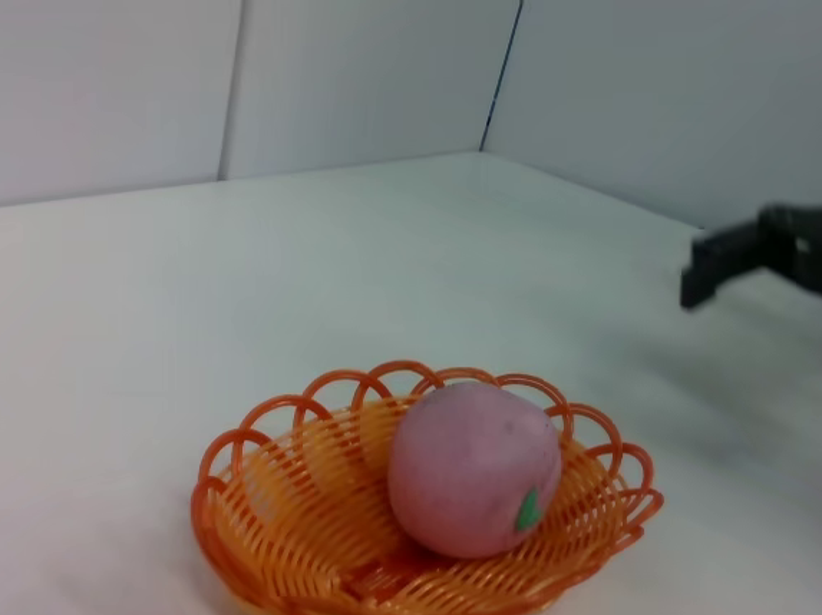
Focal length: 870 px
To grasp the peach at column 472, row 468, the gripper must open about 0.057 metres.
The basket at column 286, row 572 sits 0.273 metres from the camera.
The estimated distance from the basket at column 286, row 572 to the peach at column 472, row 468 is 0.067 metres.
